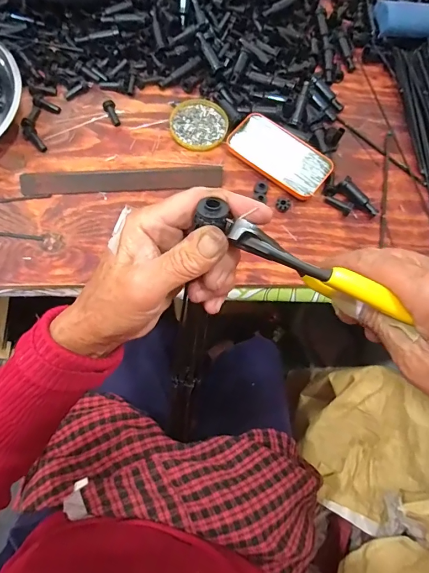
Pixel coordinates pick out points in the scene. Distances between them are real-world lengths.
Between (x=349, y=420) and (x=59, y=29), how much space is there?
0.823m

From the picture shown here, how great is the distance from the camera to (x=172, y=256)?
230mm

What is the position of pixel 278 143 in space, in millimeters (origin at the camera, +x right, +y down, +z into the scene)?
(93, -209, 554)

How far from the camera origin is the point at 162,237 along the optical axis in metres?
0.241

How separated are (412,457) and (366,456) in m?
0.083

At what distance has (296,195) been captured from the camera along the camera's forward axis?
534 millimetres

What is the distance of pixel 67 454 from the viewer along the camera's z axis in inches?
20.44

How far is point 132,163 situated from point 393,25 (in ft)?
1.524

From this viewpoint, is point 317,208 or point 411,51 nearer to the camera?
point 317,208

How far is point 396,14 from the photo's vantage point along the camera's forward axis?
584mm

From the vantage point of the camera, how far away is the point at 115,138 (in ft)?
1.788

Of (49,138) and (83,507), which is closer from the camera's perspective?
(83,507)

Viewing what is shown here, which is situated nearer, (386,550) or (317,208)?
(317,208)

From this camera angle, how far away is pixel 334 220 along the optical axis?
0.537 m

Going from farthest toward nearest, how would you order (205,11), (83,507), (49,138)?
(205,11) > (49,138) > (83,507)

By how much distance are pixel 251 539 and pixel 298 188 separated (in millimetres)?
446

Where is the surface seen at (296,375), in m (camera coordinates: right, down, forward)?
(0.257, 0.277, 1.225)

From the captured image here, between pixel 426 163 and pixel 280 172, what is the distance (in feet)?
0.726

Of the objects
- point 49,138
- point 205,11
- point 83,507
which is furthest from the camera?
point 205,11

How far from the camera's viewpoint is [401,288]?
0.211 metres

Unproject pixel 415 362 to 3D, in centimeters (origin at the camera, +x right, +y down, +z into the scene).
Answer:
(10.8, 4.1, 21.3)

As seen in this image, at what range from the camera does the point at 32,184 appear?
1.642ft

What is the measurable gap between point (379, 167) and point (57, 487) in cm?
62.8
